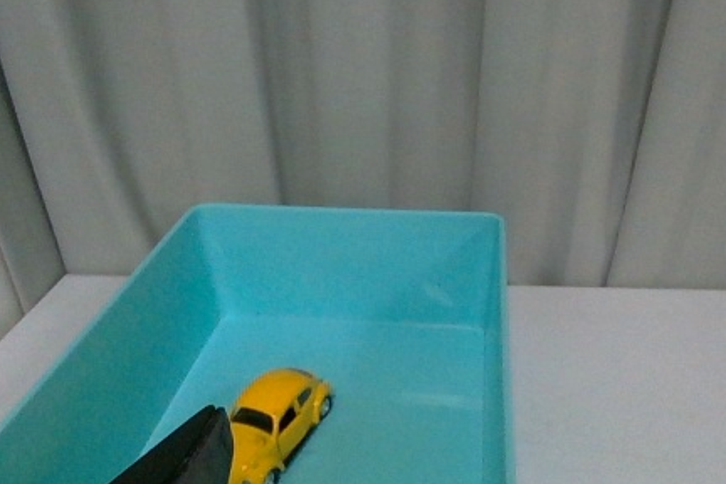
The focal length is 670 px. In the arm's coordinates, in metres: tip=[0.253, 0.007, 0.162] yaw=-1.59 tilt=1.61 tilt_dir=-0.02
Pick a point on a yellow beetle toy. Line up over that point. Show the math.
Yellow beetle toy: at (276, 432)
Going straight down, the gripper lands: below the picture
Offset right in the picture ~ -0.091 m
Offset up in the picture ~ 0.214 m
Picture right, in the arm's axes = (cos(yaw), sin(yaw)) = (cos(-1.59), sin(-1.59)) = (-0.019, -1.000)
Picture up, in the arm's axes = (-sin(yaw), cos(yaw)) = (1.000, -0.019)
Move = offset right * picture right + offset up * picture up = -0.091 * (-0.019, -1.000) + 0.214 * (1.000, -0.019) = (0.216, 0.087) m
Goal = tip + move = (0.253, 0.007) + (0.216, 0.087) = (0.469, 0.094) m
Length of the move = sqrt(0.216**2 + 0.087**2) = 0.233 m
Lined up already (within 0.02 m)? 0.233 >= 0.02, so no
